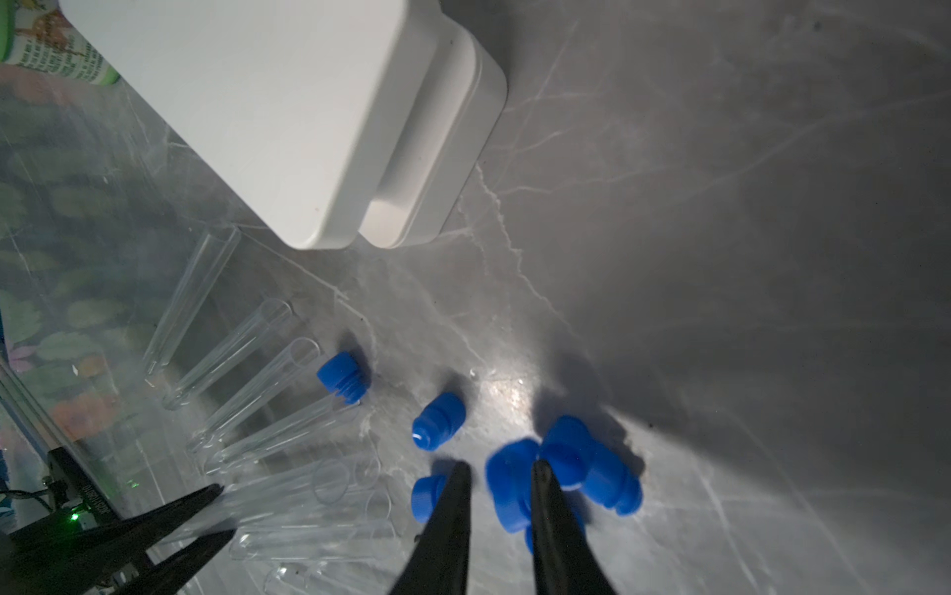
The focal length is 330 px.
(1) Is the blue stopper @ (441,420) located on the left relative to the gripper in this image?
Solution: Yes
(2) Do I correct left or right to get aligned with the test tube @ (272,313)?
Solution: left
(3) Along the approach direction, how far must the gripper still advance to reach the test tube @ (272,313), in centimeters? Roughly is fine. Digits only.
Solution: 9
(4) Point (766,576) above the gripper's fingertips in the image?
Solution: No
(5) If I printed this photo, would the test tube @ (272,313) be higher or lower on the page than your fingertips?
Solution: Higher
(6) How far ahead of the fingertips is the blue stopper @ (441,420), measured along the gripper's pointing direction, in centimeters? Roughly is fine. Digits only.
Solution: 3
